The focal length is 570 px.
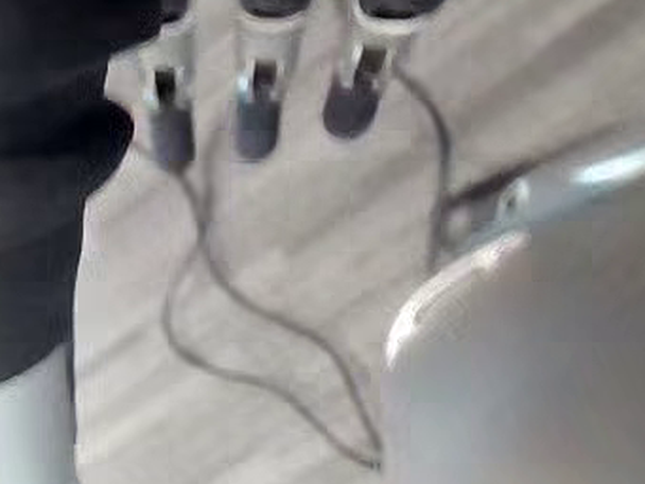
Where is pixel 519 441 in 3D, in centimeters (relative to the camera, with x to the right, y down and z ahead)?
(5.7, 5.9, 18.6)

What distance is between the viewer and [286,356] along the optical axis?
58.5 centimetres

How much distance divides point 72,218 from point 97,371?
606mm

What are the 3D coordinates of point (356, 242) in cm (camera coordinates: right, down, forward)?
(3.2, 0.0, 58.3)

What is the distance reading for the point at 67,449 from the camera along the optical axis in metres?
0.110

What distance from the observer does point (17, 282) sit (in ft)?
0.206

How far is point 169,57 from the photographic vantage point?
156mm

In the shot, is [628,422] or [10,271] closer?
[10,271]

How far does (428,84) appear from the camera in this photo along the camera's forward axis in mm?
584

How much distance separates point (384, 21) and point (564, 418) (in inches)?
4.90

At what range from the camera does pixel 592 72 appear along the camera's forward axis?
1.861ft

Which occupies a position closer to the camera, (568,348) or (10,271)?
(10,271)

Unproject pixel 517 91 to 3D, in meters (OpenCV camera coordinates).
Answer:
(0.181, -0.144, 0.574)

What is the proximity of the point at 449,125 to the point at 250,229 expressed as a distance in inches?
8.73

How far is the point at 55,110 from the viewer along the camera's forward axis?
5.6 centimetres

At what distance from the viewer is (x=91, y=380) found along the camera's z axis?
0.609 meters

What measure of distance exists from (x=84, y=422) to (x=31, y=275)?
625 mm

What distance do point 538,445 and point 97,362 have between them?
53.6cm

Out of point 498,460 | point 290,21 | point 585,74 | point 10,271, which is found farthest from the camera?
point 585,74

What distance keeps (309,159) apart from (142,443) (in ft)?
1.159

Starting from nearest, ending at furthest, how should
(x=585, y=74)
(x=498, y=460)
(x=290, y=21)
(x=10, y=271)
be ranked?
1. (x=10, y=271)
2. (x=290, y=21)
3. (x=498, y=460)
4. (x=585, y=74)

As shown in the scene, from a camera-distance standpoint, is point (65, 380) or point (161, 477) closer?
point (65, 380)

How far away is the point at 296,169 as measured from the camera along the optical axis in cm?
59.5
